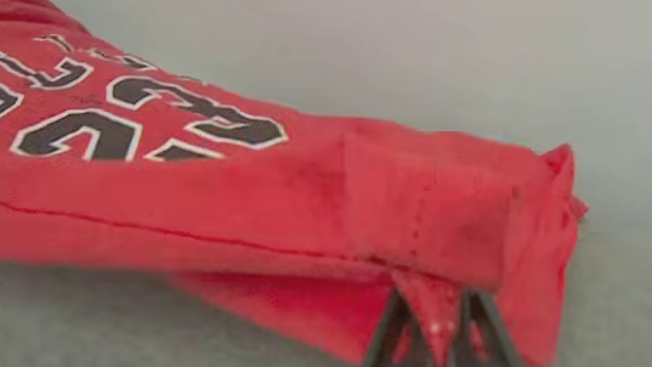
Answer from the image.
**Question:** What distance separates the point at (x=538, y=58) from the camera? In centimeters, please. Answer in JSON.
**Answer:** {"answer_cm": 35.5}

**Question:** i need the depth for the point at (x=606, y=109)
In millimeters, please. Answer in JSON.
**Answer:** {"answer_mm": 351}

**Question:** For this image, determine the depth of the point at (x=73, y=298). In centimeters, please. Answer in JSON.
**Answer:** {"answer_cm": 20.4}

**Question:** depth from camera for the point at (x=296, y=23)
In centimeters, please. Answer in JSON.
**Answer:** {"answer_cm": 42.2}

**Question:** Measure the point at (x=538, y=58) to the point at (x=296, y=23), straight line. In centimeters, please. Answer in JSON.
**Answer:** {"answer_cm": 16.3}

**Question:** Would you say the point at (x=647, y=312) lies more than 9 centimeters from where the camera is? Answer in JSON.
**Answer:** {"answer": true}

